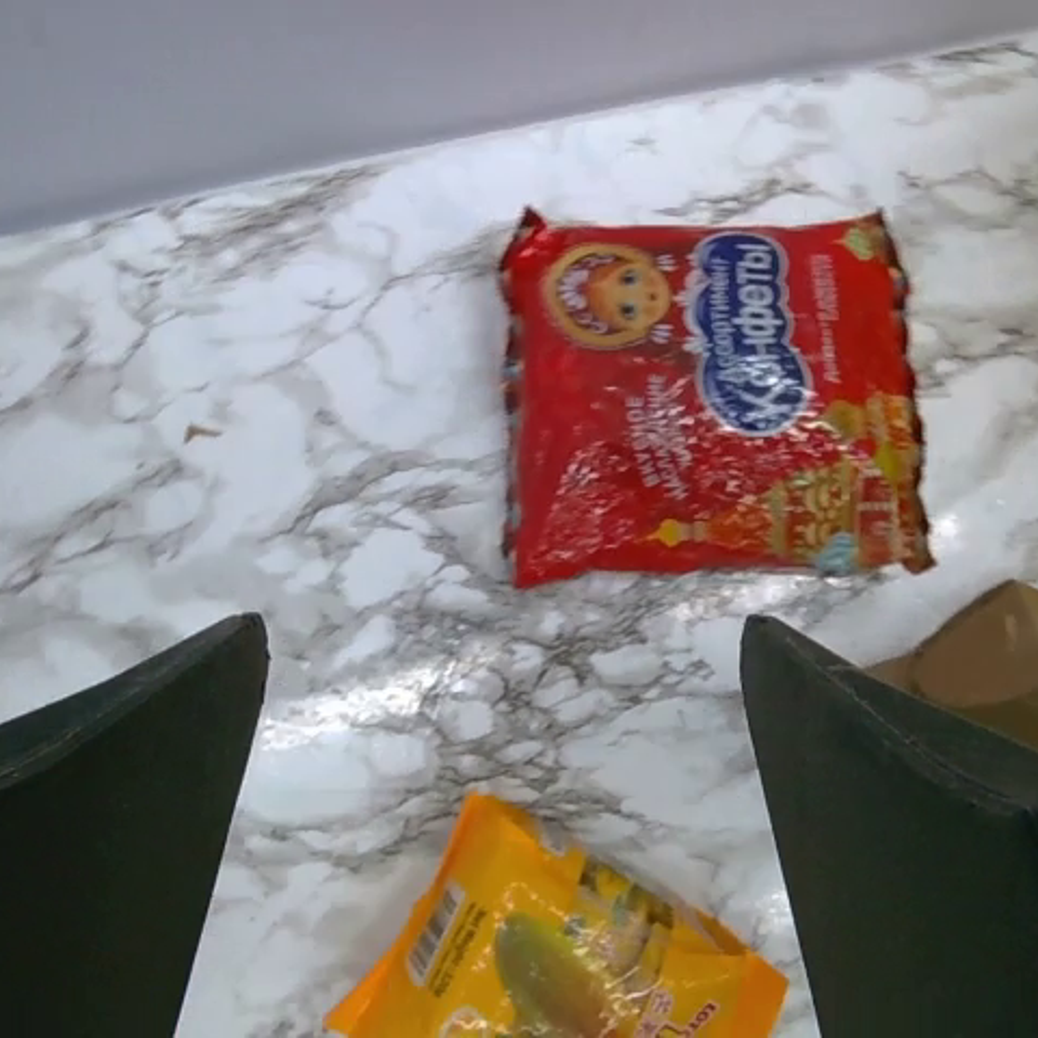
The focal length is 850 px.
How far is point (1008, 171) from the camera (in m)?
0.548
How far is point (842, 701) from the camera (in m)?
0.102
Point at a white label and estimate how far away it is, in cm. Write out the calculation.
Location: (440, 920)
Edges: (412, 977), (457, 888)
Size in the image = √((457 - 412)² + (977 - 888)²) = 100 px
Actual size ≈ 4.3 cm
Distance from the camera = focal length · actual size / size in the image = 850 · 4.3 / 100 = 36.5 cm
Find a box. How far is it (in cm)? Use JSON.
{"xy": [1028, 664], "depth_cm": 31.6}
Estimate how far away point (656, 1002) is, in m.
0.378
